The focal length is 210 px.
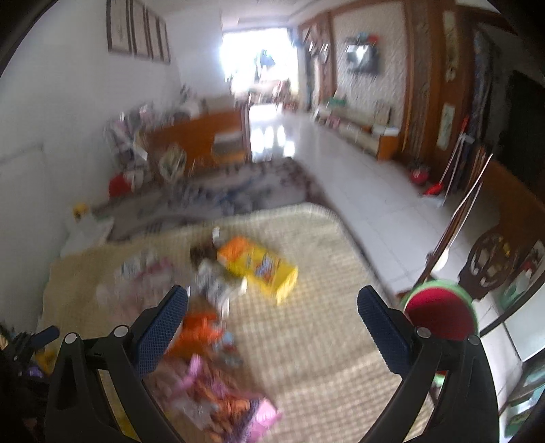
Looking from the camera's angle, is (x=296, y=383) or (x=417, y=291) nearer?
(x=296, y=383)

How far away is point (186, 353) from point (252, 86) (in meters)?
5.658

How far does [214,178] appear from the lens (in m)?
0.648

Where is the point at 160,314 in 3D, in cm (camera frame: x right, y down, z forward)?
(-4.9, 3.7, 7.7)

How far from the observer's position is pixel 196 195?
1.911 feet

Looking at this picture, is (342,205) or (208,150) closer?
(208,150)

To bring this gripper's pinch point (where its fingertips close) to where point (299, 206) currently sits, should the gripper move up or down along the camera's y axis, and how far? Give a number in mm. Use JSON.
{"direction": "up", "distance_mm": 90}

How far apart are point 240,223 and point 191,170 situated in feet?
1.351

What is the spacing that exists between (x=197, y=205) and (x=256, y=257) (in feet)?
0.945

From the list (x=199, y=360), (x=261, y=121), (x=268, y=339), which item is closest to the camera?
(x=199, y=360)

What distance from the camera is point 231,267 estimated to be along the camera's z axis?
13.46 inches

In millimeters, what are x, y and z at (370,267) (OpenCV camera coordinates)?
(179, 70, 352)

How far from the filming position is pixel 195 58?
93.26 inches

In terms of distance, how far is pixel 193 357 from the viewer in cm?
19.8

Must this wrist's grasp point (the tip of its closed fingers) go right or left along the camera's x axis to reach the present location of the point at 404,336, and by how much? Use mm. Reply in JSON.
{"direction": "right", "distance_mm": 50}

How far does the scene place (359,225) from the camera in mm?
1492

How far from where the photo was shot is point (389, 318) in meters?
0.074

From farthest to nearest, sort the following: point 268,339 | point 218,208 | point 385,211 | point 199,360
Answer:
point 385,211 > point 218,208 > point 268,339 > point 199,360

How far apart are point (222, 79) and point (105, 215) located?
339.0cm

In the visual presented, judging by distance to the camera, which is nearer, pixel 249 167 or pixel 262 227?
pixel 262 227

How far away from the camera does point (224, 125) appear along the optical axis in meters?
0.662

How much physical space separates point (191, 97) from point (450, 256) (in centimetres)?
403.4

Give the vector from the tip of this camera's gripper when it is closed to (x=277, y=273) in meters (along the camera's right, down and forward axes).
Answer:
(0.005, 0.032, 0.190)

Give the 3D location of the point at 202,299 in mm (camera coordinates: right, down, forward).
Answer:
(-120, 119, 328)

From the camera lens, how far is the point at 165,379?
0.648 feet

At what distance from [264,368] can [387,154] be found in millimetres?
2676

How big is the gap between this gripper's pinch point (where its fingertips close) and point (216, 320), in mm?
172
